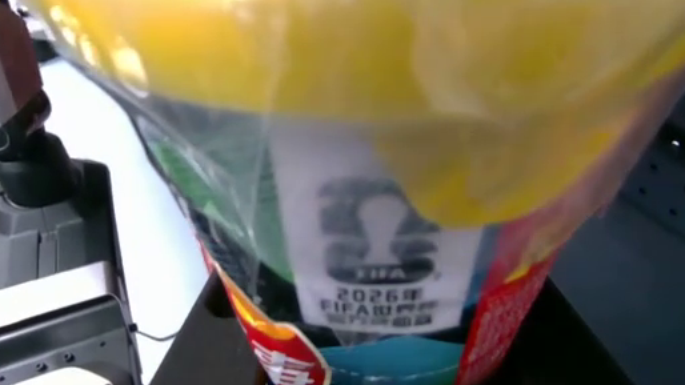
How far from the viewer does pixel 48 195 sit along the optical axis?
1.727 ft

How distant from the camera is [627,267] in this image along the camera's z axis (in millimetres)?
291

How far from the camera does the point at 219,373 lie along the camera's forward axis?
3.04 inches

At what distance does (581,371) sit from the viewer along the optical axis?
75mm

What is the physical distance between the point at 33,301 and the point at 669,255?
22.37 inches

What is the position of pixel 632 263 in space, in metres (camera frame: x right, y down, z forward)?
(0.195, 0.048, 0.293)

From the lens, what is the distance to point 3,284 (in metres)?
0.460

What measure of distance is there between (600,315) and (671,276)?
0.205ft

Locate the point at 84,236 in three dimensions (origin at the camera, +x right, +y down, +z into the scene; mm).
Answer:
(-308, 53, 510)

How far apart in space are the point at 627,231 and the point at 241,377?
32.4 centimetres

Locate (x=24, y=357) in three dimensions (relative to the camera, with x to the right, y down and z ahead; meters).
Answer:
(-0.321, 0.168, 0.425)

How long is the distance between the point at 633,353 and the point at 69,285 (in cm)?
50.6

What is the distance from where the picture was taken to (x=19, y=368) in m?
0.417

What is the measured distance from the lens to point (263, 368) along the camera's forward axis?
0.254 ft

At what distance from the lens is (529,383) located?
0.074 metres

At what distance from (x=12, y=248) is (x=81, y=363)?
0.584ft

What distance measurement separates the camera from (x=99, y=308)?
0.450 m
